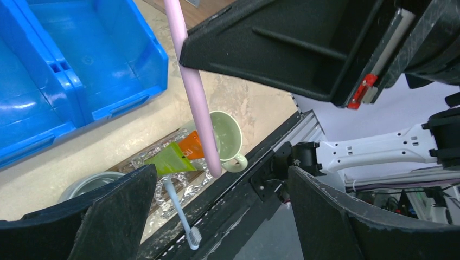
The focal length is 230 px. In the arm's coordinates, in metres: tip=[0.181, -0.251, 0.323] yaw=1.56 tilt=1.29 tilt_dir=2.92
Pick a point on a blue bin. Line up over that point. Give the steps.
Blue bin: at (40, 111)
Spot straight below the gripper: (114, 202)
Gap right in the image ≈ -0.127 m
Gap up in the image ≈ 0.126 m
Image right, in the arm's axes = (cos(yaw), sin(yaw)) = (cos(1.56), sin(1.56)) = (0.011, 1.000)
Image up, in the arm's axes = (-sin(yaw), cos(yaw)) = (-1.000, 0.011)
Move = gap right * image right + gap up * image up = -0.127 * (0.011, 1.000) + 0.126 * (-1.000, 0.011) = (-0.127, -0.126) m
Goal = tip + move = (0.181, -0.251) + (-0.127, -0.126) = (0.054, -0.377) m
Length of the move = sqrt((-0.127)^2 + (-0.126)^2) = 0.179 m
Lined up before moving (within 0.02 m)? 0.179 >= 0.02, so no
